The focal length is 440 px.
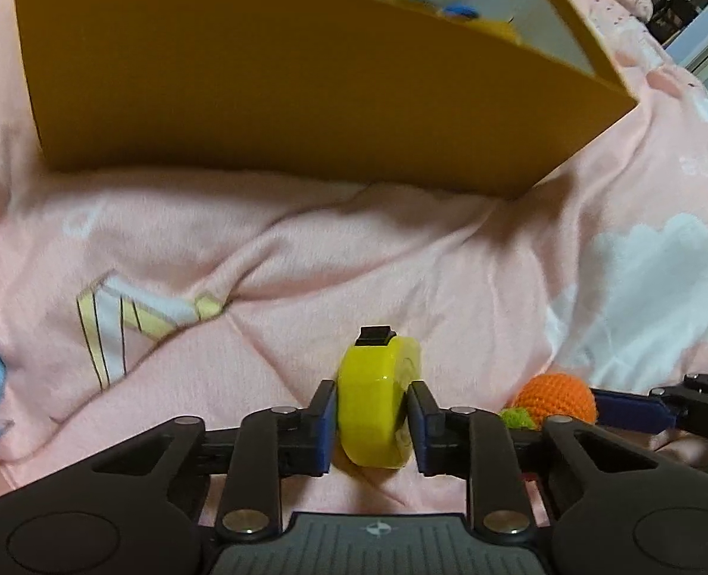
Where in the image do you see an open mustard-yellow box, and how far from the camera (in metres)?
[316, 84], 0.167 metres

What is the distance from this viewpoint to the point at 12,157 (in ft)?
0.500

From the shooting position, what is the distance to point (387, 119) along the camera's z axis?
0.195 m

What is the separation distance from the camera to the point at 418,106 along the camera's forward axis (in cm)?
18.9

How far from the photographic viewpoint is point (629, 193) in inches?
9.16

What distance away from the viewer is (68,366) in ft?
0.435

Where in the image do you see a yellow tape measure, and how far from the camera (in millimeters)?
(376, 412), 140 millimeters

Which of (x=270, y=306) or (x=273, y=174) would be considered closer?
(x=270, y=306)

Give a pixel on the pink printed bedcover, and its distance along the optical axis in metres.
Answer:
(435, 257), 0.226 metres

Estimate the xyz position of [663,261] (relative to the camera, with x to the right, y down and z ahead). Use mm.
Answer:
(181, -16, 215)

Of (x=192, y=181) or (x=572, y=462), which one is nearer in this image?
(x=572, y=462)

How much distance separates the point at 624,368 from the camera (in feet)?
0.726

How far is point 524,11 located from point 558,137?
122mm

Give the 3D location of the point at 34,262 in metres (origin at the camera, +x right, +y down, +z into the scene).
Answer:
(-0.121, -0.009, 0.136)

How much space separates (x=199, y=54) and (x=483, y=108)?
13.1 cm

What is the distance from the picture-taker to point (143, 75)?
14.2cm

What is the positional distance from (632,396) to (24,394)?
26.0 cm

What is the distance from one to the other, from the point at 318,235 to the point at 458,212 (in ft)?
0.311

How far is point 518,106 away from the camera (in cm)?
19.6

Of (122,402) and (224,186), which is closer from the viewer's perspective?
(122,402)
